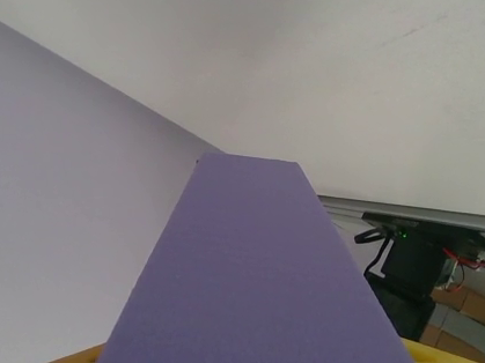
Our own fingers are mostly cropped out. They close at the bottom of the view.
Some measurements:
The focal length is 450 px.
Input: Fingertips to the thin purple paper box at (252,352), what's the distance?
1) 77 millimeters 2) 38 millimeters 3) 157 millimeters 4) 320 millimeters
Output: 2
